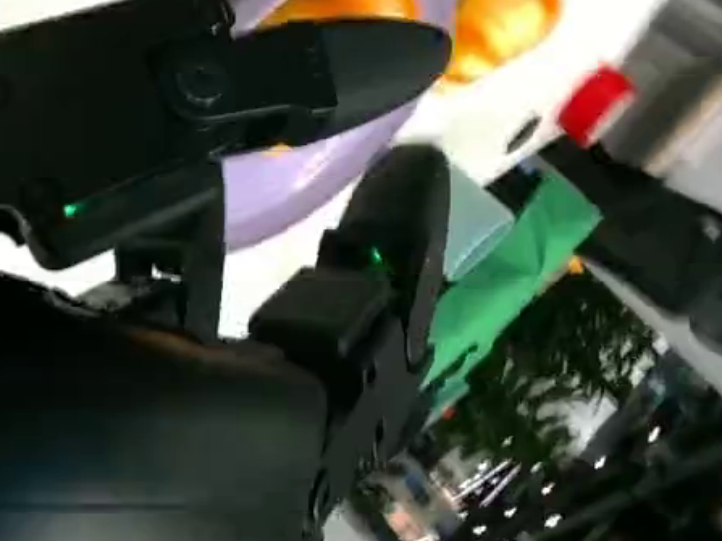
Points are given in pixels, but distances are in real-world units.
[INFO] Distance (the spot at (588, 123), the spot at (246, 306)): 0.48 m
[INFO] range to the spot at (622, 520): 4.67 m
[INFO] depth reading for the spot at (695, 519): 4.48 m
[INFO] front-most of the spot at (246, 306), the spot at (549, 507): The spot at (246, 306)
